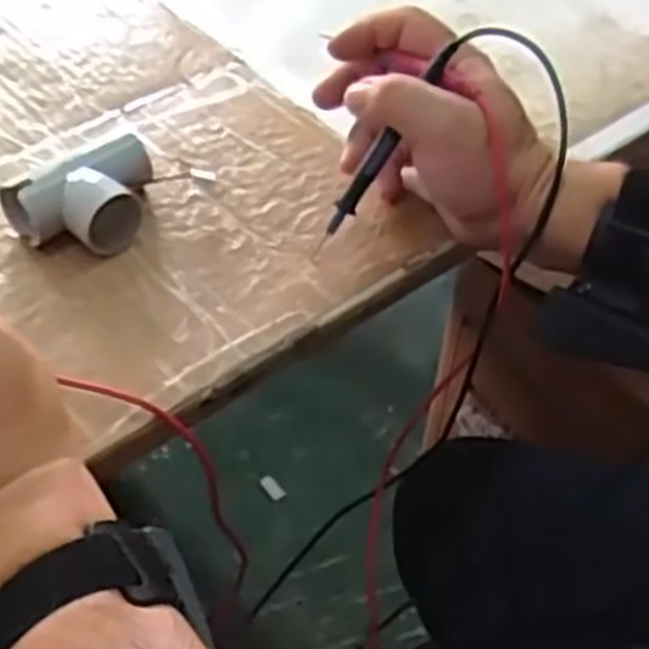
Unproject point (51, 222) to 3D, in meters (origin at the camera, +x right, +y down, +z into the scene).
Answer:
(-0.137, -0.052, 0.494)

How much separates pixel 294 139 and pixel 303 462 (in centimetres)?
79.7

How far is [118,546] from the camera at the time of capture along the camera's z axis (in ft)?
1.07

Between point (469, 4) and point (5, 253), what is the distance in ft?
1.28

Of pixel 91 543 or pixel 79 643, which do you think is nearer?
pixel 79 643

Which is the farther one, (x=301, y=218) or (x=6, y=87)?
(x=6, y=87)

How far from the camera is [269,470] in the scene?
4.245ft

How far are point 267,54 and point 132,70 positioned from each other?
90 millimetres

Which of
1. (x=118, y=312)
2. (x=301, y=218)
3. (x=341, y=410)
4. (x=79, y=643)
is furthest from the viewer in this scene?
(x=341, y=410)

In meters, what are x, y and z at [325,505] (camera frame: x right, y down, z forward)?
(0.002, 0.241, 1.298)

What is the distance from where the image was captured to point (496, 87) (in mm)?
477

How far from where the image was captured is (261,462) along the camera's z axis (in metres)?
1.30

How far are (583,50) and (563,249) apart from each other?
246mm

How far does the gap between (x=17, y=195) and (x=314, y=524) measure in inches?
34.02

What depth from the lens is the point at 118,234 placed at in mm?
497

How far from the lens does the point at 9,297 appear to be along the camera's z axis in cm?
48.2

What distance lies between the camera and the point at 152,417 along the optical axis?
438mm

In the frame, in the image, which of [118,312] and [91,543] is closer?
[91,543]

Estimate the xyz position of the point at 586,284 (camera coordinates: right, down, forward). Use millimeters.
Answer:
(133, -20, 488)

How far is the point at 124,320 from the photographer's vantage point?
1.558 ft

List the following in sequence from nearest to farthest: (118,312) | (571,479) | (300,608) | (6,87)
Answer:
(118,312), (6,87), (571,479), (300,608)

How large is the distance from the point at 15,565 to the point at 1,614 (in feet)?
0.05

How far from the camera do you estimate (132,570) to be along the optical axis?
0.32 m
